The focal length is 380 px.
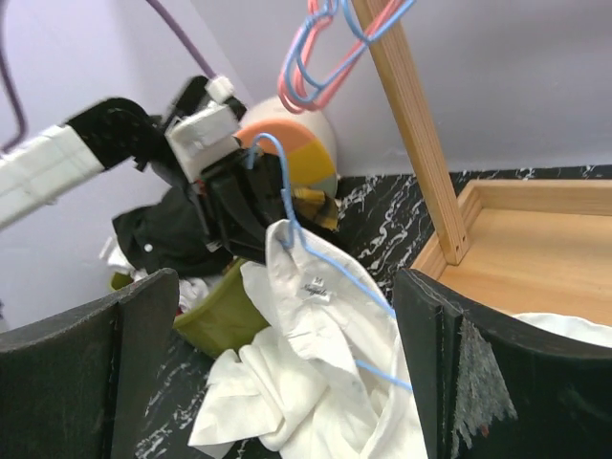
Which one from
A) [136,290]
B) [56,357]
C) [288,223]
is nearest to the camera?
[56,357]

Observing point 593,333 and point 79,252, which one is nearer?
point 593,333

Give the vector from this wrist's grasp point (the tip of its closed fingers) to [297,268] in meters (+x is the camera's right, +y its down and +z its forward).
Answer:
(0.000, 0.016, 0.198)

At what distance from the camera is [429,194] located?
1.570 ft

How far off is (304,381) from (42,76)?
713 millimetres

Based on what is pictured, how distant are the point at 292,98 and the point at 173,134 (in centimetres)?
10.1

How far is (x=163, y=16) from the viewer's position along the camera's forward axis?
0.804m

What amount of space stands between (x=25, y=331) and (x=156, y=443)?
0.614 m

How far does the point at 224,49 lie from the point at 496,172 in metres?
0.679

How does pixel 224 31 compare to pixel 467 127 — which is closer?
pixel 467 127

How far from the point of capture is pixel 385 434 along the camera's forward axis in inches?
12.42

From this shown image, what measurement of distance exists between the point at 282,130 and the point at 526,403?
682 millimetres

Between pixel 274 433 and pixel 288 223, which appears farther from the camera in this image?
pixel 274 433

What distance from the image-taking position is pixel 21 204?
1.138 ft

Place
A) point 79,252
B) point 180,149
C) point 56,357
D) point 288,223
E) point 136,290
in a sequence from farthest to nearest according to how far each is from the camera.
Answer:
point 79,252 → point 288,223 → point 180,149 → point 136,290 → point 56,357

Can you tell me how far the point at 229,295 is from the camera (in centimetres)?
51.7

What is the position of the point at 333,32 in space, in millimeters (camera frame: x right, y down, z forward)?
(50, -379, 704)

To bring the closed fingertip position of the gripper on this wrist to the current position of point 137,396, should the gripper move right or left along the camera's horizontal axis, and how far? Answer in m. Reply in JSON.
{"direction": "left", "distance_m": 0.042}

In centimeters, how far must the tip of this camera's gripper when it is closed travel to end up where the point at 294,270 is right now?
20.1

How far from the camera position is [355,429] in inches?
15.17

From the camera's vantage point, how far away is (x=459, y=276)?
1.719 ft

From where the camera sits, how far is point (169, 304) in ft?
0.450

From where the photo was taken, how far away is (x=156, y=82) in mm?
815

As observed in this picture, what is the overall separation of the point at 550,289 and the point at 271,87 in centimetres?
72.7

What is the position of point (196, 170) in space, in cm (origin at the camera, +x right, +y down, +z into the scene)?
(-9.7, -5.5, 33.1)

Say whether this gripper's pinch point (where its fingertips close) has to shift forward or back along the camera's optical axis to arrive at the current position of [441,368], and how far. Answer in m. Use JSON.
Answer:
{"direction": "back", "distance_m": 0.047}

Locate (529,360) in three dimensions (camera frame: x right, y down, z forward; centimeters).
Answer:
(3.9, 2.2, 6.5)
